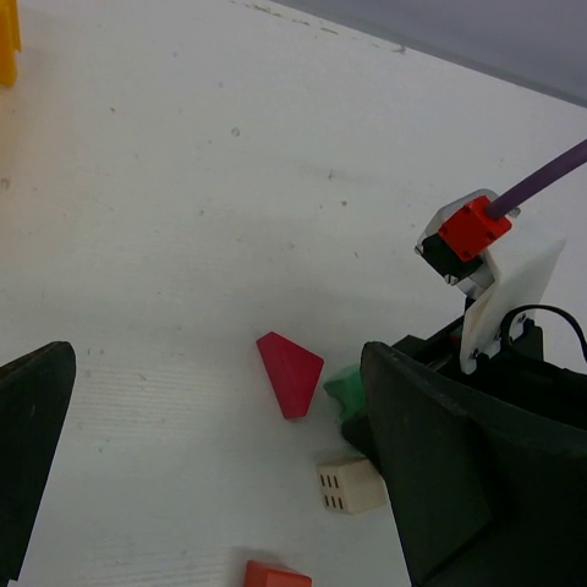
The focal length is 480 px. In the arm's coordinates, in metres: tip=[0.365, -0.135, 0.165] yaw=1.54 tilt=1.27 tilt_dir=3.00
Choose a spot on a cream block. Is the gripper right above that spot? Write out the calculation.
Cream block: pixel (351, 486)
Where the gripper would land: (134, 438)
Error right in the picture ≈ 0.136 m
Error up in the picture ≈ -0.028 m
Picture right, in the arm's axes = (cos(yaw), sin(yaw)) = (cos(1.54), sin(1.54)) = (0.031, 1.000)
Picture up, in the arm's axes = (-sin(yaw), cos(yaw)) = (-1.000, 0.031)
Move = error right * picture right + error up * picture up = 0.136 * (0.031, 1.000) + (-0.028) * (-1.000, 0.031) = (0.032, 0.135) m
New position = tip + move = (0.365, -0.135) + (0.032, 0.135) = (0.397, 0.000) m
Length of the move = sqrt(0.032^2 + 0.135^2) = 0.139 m
Lined up (within 0.02 m)? 0.139 >= 0.02, so no
